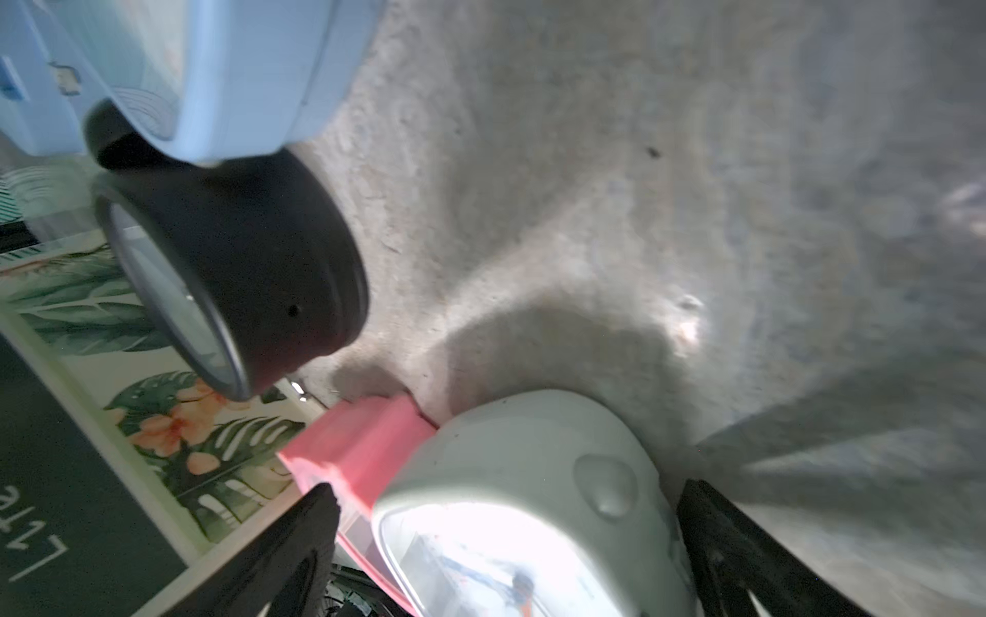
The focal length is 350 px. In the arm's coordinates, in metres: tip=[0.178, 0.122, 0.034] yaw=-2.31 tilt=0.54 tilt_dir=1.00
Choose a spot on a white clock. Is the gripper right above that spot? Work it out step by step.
White clock: at (534, 481)
Spot straight below the gripper: (504, 502)
Error right in the image ≈ 0.010 m
Error up in the image ≈ 0.022 m
Image right, in the arm's axes = (cos(yaw), sin(yaw)) = (cos(-2.31), sin(-2.31)) = (-0.674, -0.739)
Image up, in the arm's axes = (-sin(yaw), cos(yaw)) = (0.739, -0.674)
Move = error right * image right + error up * image up = 0.010 * (-0.674, -0.739) + 0.022 * (0.739, -0.674) = (0.010, -0.022) m
Target = tip + move = (0.178, 0.122) + (0.010, -0.022) = (0.188, 0.100) m
Length of the move = sqrt(0.010^2 + (-0.022)^2) = 0.024 m
Lined up (within 0.02 m)? 0.024 >= 0.02, so no
